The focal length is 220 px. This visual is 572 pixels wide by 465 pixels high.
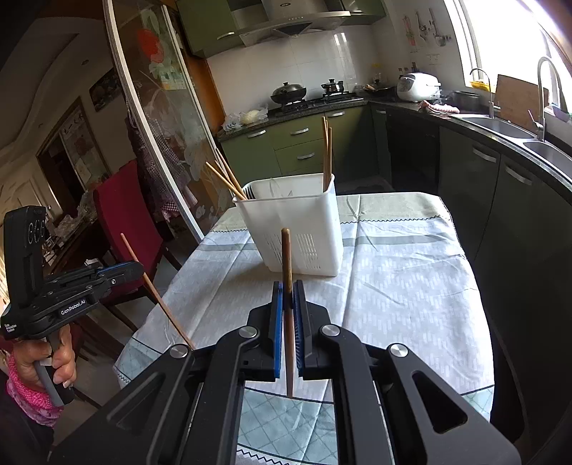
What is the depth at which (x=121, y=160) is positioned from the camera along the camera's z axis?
2.148 meters

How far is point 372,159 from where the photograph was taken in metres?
1.771

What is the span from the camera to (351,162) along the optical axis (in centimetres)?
179.6

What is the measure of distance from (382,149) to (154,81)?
5.569 feet

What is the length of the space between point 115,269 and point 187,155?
1.171 metres

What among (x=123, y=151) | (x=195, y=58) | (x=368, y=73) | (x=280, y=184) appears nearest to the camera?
(x=280, y=184)

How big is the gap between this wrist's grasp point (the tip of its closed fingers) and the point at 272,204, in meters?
0.180

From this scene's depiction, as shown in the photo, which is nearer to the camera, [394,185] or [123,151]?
[394,185]

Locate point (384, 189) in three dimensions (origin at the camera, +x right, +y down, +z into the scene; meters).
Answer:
(0.872, -0.412, 1.756)

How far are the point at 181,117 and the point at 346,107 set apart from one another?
1230 millimetres

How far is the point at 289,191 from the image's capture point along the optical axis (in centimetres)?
33.8

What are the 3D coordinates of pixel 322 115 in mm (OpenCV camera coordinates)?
(301, -951, 1539)

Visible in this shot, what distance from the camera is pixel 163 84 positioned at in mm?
909

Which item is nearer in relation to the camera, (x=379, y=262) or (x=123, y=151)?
(x=379, y=262)

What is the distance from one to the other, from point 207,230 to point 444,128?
136.2 centimetres

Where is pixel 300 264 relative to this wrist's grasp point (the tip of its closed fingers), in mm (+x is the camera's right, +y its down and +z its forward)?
(26, 9, 231)

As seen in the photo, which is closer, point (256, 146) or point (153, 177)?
point (153, 177)

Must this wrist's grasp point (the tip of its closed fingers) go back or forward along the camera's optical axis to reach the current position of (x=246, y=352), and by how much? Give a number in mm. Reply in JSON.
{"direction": "back", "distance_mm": 53}

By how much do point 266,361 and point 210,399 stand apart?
27 millimetres

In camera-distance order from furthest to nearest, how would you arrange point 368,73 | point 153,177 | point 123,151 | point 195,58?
point 123,151
point 368,73
point 195,58
point 153,177

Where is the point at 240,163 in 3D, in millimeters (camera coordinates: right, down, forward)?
(-371, -617, 1773)

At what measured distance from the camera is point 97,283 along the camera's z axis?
14.1 centimetres

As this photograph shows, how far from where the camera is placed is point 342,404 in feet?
0.159

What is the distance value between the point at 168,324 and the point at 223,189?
1422mm

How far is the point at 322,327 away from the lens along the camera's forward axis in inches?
3.35

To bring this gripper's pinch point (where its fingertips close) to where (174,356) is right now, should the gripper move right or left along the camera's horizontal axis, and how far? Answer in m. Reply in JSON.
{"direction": "left", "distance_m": 0.042}

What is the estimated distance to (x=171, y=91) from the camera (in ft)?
3.313
